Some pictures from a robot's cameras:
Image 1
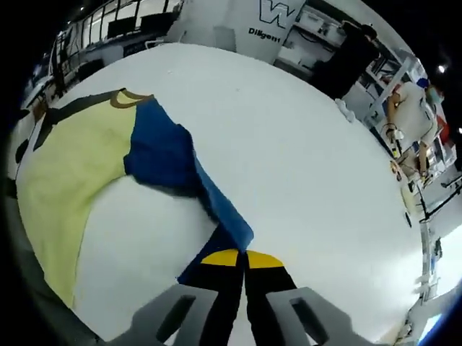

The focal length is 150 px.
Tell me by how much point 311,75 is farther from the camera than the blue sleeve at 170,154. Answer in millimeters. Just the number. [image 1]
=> 1173
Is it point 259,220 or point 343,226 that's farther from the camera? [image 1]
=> point 343,226
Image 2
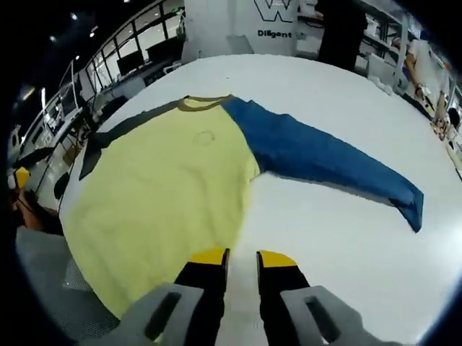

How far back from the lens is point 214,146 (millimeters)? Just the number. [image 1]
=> 245
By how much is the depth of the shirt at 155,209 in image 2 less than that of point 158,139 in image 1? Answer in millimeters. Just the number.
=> 54
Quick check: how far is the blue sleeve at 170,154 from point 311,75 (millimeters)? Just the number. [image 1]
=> 1978
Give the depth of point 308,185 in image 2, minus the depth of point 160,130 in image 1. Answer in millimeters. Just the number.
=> -59
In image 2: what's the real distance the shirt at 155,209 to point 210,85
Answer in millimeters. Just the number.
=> 375
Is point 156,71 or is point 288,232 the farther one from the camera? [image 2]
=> point 156,71
